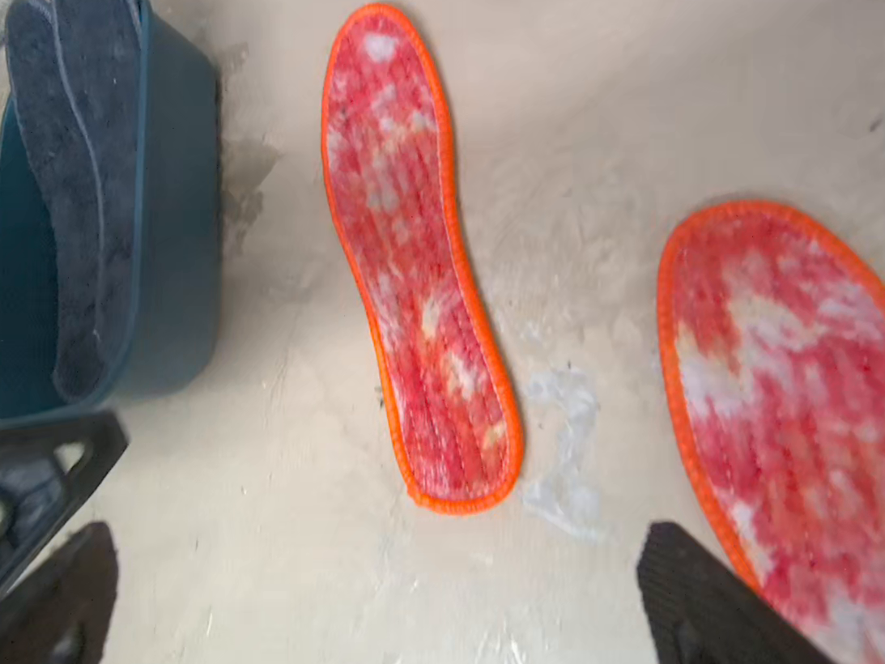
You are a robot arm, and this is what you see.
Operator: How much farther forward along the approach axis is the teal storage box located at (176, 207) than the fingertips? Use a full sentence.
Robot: Measured along the approach axis, the fingertips are short of the teal storage box located at (176, 207) by 22.4 cm.
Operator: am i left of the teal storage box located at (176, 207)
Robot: no
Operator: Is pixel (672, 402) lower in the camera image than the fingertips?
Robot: No.
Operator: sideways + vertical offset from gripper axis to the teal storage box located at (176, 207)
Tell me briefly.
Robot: Shift 11.8 cm left and 3.0 cm down.
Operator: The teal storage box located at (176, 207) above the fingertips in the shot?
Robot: Yes.
